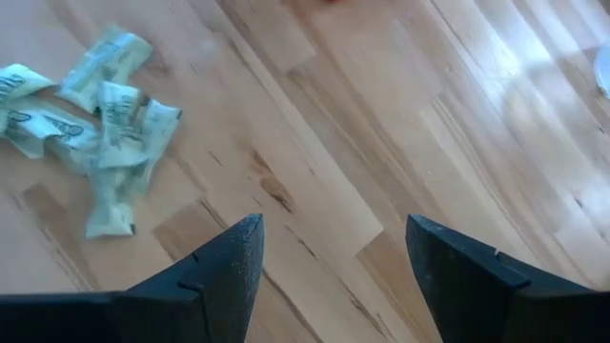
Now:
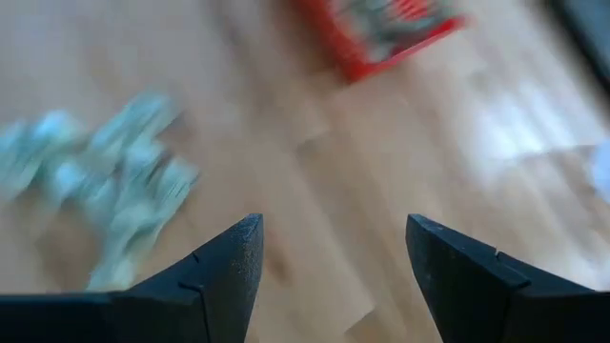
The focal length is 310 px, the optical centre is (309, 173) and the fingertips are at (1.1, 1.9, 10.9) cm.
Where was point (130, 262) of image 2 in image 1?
[127, 205]
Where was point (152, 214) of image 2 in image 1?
[139, 156]
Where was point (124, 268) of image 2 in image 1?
[121, 211]
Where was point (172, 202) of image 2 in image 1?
[160, 140]
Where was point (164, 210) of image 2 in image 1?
[152, 149]
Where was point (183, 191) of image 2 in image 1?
[169, 127]
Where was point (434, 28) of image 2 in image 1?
out of view
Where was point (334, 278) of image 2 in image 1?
[339, 203]
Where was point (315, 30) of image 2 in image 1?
out of view
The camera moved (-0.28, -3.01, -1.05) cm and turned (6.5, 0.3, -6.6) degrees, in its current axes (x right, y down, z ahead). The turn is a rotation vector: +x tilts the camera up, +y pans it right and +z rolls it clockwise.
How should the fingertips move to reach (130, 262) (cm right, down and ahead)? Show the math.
In image 1: (127, 205)
Lens distortion: small
Corrected for the turn = (127, 205) rotated by (-6.5, -0.3, 6.6) degrees = (118, 219)
Disparity in y = 219 - 262 = -43 px
Pixels from centre = 219 - 173 = 46 px
Depth = (focal length · move down - pixels from centre · move ahead) / disparity = (310 · (-3.01) - 46 · (-1.05)) / (-43) = (-933.1 - (-48.3)) / (-43) = -884.8 / (-43) = 20.6 cm
Right of the camera ≈ -12.1 cm
Down from the camera ≈ 6.0 cm
Offset = (right, down, depth) - fingertips = (-12.1, 6.0, 20.6) - (1.1, 1.9, 10.9) = (-13.2, 4.1, 9.7) cm
If I closed now, would that point be between the fingertips? no
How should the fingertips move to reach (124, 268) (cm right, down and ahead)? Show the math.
In image 1: (121, 211)
Lens distortion: small
Corrected for the turn = (121, 211) rotated by (-6.5, -0.3, 6.6) degrees = (110, 225)
Disparity in y = 225 - 268 = -43 px
Pixels from centre = 225 - 173 = 52 px
Depth = (focal length · move down - pixels from centre · move ahead) / disparity = (310 · (-3.01) - 52 · (-1.05)) / (-43) = (-933.1 - (-54.6)) / (-43) = -878.5 / (-43) = 20.4 cm
Right of the camera ≈ -12.4 cm
Down from the camera ≈ 6.3 cm
Offset = (right, down, depth) - fingertips = (-12.4, 6.3, 20.4) - (1.1, 1.9, 10.9) = (-13.5, 4.4, 9.5) cm
If I closed now, would that point be between the fingertips? no
